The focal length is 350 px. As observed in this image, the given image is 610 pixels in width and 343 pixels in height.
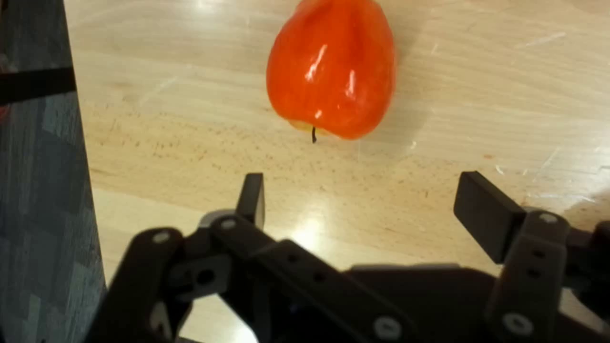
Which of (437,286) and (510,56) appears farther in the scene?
(510,56)

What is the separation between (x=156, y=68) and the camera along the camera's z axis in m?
0.285

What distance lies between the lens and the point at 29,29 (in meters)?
1.273

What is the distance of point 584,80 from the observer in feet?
0.718

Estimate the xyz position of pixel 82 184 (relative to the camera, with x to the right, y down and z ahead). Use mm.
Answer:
(-975, 45, 1524)

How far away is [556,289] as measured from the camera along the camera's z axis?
0.256ft

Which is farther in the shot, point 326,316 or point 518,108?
point 518,108

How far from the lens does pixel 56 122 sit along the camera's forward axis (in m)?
1.435

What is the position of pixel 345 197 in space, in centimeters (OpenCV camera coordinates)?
(3.1, 1.9, 28.4)

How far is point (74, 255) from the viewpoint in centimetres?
170.3

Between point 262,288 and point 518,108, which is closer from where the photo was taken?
point 262,288

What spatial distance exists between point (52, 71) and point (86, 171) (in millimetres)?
894

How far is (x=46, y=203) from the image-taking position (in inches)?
63.72

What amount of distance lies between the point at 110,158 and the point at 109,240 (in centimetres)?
9.4

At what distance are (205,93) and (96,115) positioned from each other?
114mm

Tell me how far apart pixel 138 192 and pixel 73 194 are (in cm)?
150.7

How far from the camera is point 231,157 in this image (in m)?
0.297

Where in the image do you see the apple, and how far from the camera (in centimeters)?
[331,69], 18.1 centimeters
